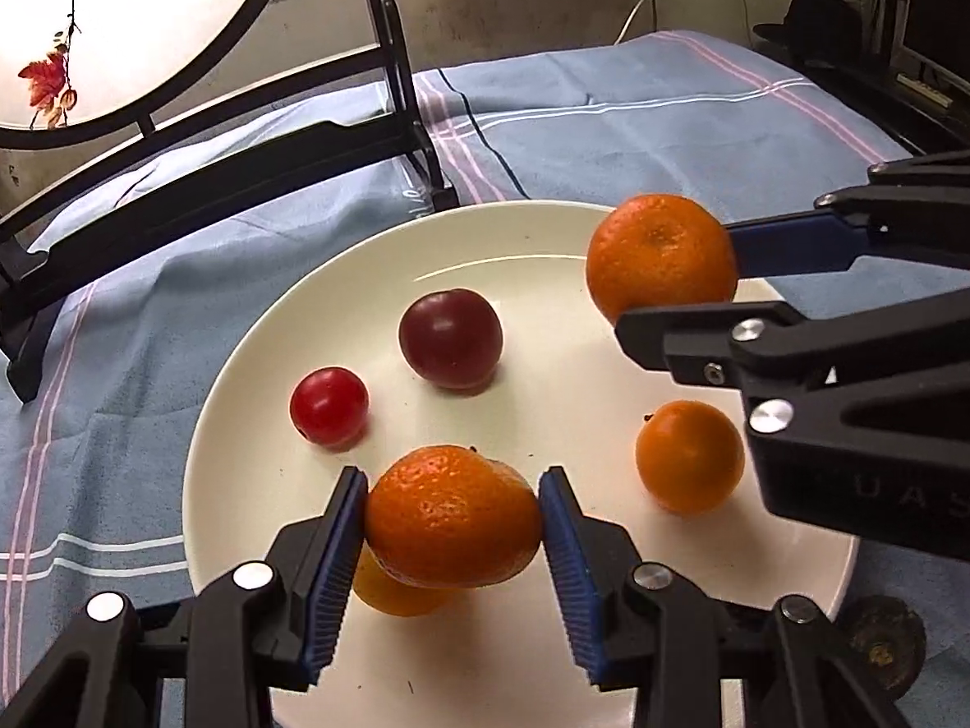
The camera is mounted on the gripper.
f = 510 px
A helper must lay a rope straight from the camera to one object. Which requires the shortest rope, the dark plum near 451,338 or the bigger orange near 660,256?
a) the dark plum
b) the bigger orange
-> b
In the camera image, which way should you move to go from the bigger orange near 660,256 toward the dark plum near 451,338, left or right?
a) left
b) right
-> a
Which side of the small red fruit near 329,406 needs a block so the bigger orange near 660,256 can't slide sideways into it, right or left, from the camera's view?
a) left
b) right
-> b
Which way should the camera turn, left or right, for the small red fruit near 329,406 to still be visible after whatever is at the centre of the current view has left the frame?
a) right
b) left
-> b
